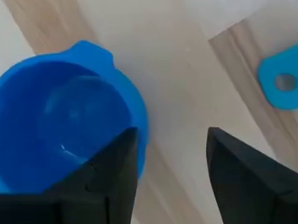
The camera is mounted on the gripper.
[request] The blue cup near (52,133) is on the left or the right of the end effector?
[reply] From what I can see, left.
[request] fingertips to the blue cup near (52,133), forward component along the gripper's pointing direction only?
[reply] Still 4 cm.
